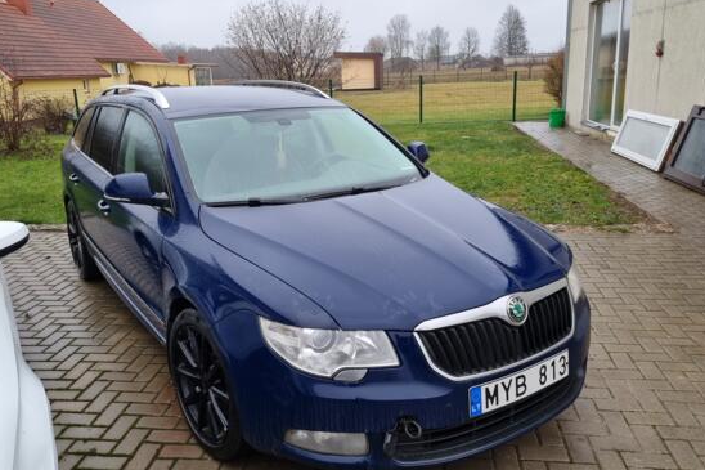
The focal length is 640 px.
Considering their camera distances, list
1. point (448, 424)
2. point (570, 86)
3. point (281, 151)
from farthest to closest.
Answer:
point (570, 86), point (281, 151), point (448, 424)

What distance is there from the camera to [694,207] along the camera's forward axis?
745 cm

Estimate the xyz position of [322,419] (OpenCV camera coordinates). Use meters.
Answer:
(-0.12, 0.70, 2.41)

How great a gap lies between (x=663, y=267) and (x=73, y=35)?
37076 millimetres

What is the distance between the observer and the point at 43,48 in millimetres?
29830

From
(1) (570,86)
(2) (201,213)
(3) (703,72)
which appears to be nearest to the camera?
(2) (201,213)

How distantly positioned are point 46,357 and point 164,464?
1702mm

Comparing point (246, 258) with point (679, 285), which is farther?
point (679, 285)

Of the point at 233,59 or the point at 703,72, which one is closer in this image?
the point at 703,72

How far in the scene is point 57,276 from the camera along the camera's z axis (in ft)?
19.1

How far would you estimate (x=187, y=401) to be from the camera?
122 inches

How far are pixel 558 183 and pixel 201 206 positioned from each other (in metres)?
6.83

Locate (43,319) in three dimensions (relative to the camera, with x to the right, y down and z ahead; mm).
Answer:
(-2363, 649, 4833)

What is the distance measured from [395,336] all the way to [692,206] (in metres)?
6.44

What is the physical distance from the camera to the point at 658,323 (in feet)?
14.4

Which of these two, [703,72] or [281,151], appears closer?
[281,151]

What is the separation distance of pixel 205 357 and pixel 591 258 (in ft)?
13.5

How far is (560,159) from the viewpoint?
11.0 meters

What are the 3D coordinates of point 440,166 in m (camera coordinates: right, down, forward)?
(1.47, -1.14, 10.65)

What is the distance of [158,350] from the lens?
4.18 metres

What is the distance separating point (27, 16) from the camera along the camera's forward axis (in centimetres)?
3201

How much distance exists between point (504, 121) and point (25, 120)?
1216cm

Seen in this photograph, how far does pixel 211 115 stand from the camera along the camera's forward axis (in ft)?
12.7
